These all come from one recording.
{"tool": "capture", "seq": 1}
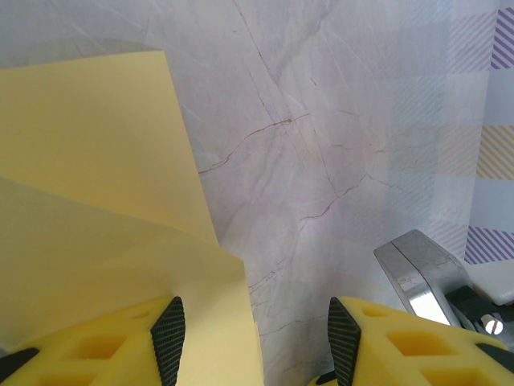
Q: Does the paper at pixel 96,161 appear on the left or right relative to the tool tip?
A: Left.
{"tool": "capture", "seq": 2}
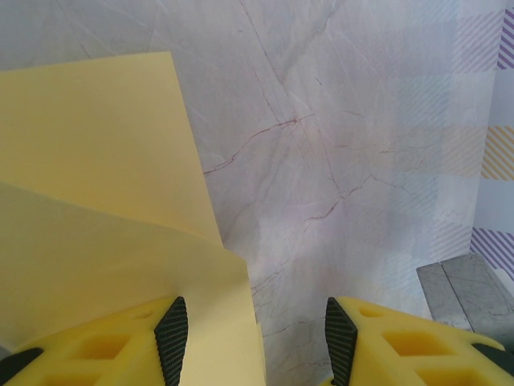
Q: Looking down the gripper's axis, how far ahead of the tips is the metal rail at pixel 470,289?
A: 0.014 m.
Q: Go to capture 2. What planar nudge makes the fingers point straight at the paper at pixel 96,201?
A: 0.038 m to the left, 0.038 m up.
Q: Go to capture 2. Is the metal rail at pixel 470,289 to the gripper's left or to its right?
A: Right.
